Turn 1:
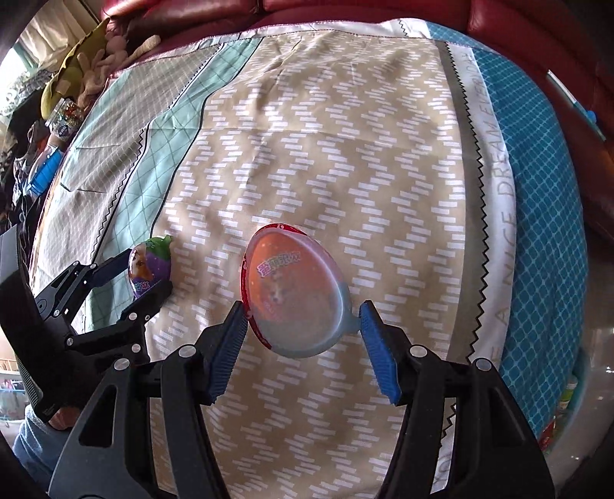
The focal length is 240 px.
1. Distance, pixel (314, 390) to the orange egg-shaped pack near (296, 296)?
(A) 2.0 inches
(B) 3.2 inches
B
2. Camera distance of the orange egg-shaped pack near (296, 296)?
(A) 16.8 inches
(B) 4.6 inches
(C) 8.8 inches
B
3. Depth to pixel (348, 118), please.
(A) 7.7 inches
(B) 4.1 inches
A
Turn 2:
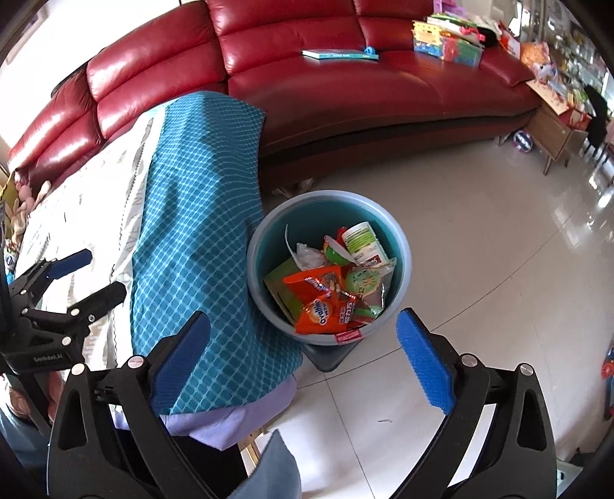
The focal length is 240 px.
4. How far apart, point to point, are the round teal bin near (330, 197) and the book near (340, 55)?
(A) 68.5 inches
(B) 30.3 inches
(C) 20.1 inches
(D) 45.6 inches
B
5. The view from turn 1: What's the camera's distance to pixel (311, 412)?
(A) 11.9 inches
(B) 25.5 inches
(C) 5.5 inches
C
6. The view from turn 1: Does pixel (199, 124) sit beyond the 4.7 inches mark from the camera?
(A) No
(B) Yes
B
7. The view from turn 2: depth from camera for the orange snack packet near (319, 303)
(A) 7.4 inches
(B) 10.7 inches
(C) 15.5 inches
B
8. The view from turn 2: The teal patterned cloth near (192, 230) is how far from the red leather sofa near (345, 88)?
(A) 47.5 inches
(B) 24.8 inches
B
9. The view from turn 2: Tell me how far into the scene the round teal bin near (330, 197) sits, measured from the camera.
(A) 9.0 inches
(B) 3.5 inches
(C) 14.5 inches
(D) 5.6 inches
C
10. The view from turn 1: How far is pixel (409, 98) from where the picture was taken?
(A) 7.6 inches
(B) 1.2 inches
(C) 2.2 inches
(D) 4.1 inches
A
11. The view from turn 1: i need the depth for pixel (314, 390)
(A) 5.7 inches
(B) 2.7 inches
A
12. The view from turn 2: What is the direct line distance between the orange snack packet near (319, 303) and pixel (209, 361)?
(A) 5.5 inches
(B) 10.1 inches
A
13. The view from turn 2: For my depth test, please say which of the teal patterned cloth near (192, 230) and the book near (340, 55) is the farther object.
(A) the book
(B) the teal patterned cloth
A
